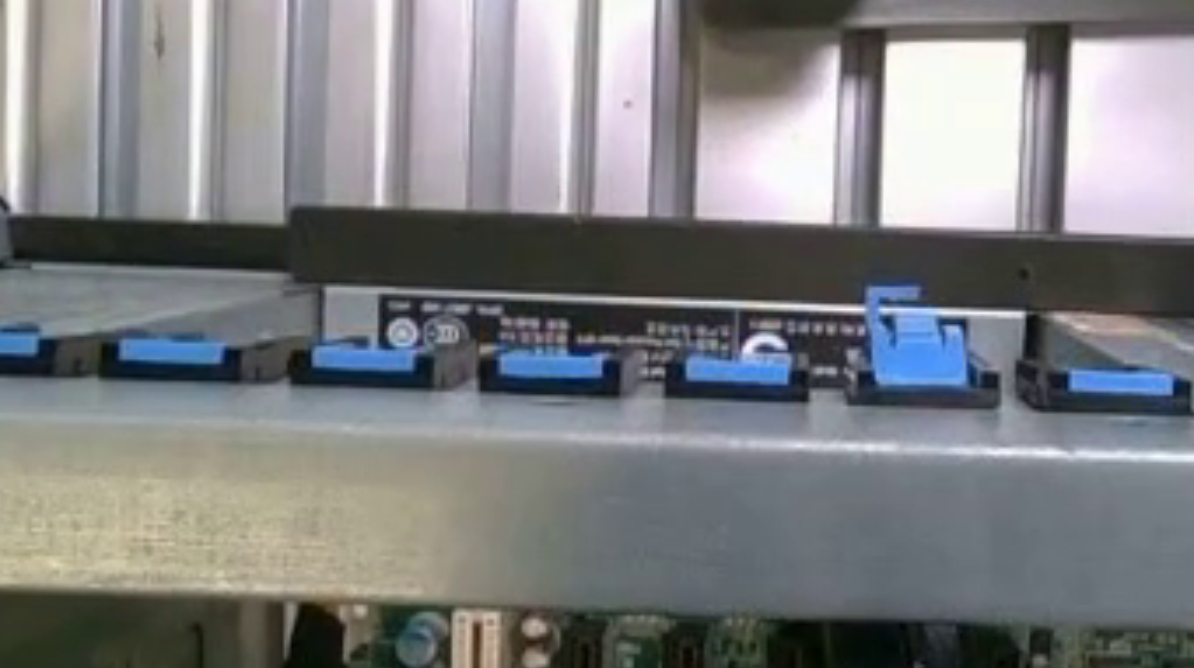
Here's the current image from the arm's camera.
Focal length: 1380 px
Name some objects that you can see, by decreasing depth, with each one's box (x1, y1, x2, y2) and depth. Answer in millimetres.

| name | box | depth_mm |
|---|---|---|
| blue plastic latch | [865, 287, 970, 388] | 156 |
| blue plastic latch | [683, 353, 795, 388] | 147 |
| blue plastic latch | [308, 343, 420, 374] | 147 |
| blue plastic latch | [116, 336, 228, 367] | 147 |
| blue plastic latch | [497, 350, 606, 381] | 146 |
| blue plastic latch | [1064, 367, 1180, 399] | 146 |

